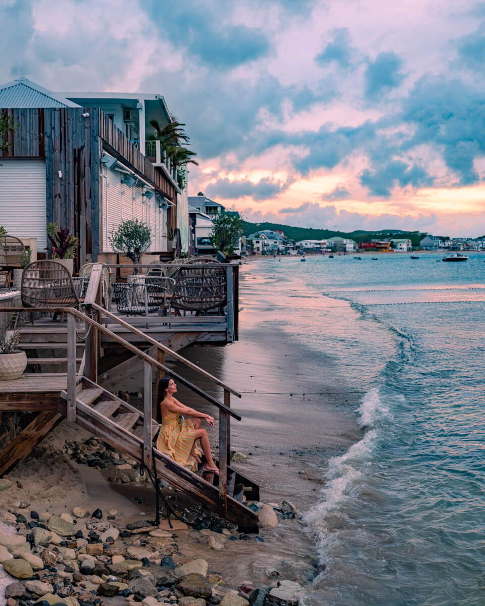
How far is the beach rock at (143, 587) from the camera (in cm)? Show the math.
Edge pixels: (129, 588), (156, 588)
True size ≈ 21.8 cm
Size in the image = 156 − 129 = 27 px
Focal length ≈ 580 px
Depth = focal length × true size / size in the image = 580 × 21.8 / 27 = 468.3 cm
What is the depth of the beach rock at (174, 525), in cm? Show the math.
Edge pixels: (158, 526), (188, 526)
True size ≈ 30.5 cm
Size in the image = 188 − 158 = 30 px
Depth = focal length × true size / size in the image = 580 × 30.5 / 30 = 589.7 cm
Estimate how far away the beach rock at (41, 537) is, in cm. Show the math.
Edge pixels: (31, 536), (52, 536)
True size ≈ 17.8 cm
Size in the image = 52 − 31 = 21 px
Depth = focal length × true size / size in the image = 580 × 17.8 / 21 = 491.6 cm
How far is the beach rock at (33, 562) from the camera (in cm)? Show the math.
Edge pixels: (25, 552), (42, 569)
True size ≈ 19.3 cm
Size in the image = √((42 − 25)² + (569 − 552)²) = 24 px
Depth = focal length × true size / size in the image = 580 × 19.3 / 24 = 466.4 cm
